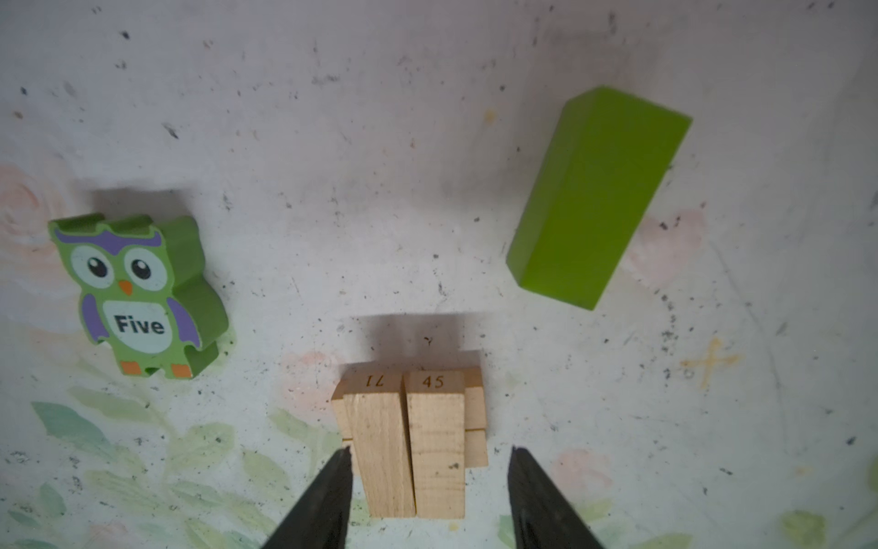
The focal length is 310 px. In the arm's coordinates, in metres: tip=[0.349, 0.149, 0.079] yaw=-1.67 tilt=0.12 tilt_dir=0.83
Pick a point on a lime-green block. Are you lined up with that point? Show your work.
Lime-green block: at (617, 138)
Where the gripper would land: (435, 381)
Gap right in the picture ≈ 0.053 m
Gap up in the picture ≈ 0.087 m
Picture right, in the arm's axes = (cos(yaw), sin(yaw)) = (cos(-1.67), sin(-1.67)) = (-0.099, -0.995)
Picture up, in the arm's axes = (-sin(yaw), cos(yaw)) = (0.995, -0.099)
Move = gap right · picture right + gap up · picture up = 0.053 · (-0.099, -0.995) + 0.087 · (0.995, -0.099) = (0.081, -0.061) m
Goal = tip + move = (0.349, 0.149) + (0.081, -0.061) = (0.430, 0.088) m
Length of the move = √(0.081² + (-0.061)²) = 0.101 m
Lined up (within 0.02 m)? 0.101 ≥ 0.02, so no
